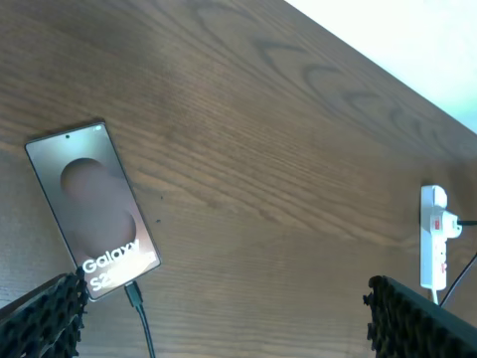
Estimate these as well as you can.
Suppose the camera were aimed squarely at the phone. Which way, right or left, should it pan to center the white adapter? right
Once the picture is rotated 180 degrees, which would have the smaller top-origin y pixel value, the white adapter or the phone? the white adapter
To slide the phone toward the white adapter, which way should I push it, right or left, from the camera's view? right
